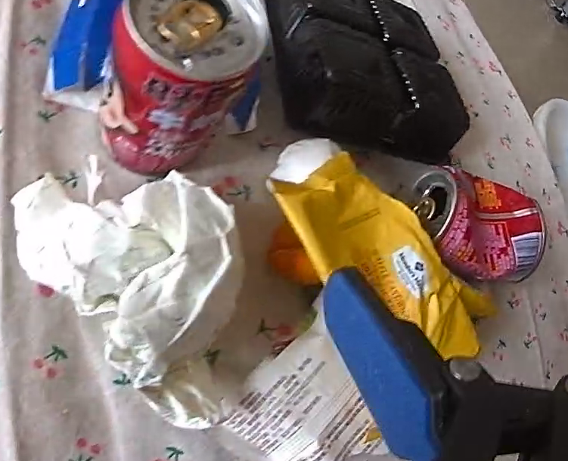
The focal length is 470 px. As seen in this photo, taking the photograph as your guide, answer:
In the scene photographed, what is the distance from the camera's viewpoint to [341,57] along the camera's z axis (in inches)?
8.26

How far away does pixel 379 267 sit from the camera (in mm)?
196

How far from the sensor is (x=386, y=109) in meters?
0.22

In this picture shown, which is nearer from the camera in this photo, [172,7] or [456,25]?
[172,7]

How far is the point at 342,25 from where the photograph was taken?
23.3 cm

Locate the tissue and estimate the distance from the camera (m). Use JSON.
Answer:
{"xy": [156, 269], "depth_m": 0.144}

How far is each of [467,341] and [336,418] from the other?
0.07m

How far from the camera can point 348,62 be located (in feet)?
0.69

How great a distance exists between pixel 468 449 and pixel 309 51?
191mm

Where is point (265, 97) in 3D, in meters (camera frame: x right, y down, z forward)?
(-0.009, -0.070, 0.243)

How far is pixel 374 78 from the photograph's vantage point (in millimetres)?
214

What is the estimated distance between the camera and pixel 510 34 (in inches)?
44.18

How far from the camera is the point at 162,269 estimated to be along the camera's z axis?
14.3 centimetres

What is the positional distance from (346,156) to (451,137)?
0.259 feet

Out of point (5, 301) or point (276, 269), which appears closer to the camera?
point (5, 301)

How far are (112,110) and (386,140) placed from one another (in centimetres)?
14.2

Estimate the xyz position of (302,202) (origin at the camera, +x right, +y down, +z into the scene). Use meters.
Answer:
(0.007, -0.010, 0.176)

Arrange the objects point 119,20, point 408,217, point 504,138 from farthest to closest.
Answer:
1. point 504,138
2. point 408,217
3. point 119,20
